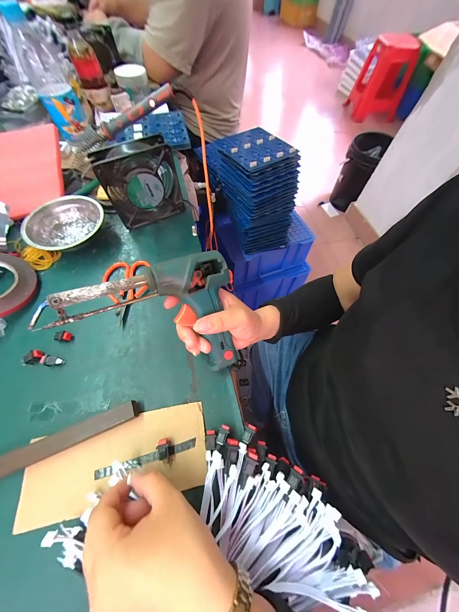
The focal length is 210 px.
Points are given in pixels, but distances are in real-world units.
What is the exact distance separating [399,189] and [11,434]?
5.651 ft

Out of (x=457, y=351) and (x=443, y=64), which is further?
(x=443, y=64)

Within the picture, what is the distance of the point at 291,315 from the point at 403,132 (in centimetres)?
135.5

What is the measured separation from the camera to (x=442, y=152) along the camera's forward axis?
982mm

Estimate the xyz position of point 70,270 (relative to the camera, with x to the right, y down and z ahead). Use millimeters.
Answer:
(-274, -60, 370)

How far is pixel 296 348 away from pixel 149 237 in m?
0.358

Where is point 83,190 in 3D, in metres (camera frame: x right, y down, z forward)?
(-0.289, -0.228, 0.425)

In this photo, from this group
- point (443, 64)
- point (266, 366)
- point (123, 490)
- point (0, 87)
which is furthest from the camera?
point (443, 64)

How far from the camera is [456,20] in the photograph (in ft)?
4.813

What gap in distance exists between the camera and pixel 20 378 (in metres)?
0.285

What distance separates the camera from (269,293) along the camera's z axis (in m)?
1.004

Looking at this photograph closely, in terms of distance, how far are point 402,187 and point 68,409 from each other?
1656 millimetres

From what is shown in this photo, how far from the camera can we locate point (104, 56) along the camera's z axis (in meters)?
0.652

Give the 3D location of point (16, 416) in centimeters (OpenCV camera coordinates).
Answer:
(-26.0, 13.5, 26.2)

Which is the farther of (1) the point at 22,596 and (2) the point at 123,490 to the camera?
(1) the point at 22,596

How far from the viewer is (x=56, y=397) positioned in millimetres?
275

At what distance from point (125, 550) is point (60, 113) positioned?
2.312 ft

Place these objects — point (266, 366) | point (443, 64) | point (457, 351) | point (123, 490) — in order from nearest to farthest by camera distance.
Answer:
1. point (457, 351)
2. point (123, 490)
3. point (266, 366)
4. point (443, 64)

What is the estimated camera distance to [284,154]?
0.559 m

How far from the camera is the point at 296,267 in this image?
0.968m

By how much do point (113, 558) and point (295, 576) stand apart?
0.177m

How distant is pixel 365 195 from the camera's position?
4.501ft

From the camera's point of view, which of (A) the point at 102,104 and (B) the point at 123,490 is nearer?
(B) the point at 123,490
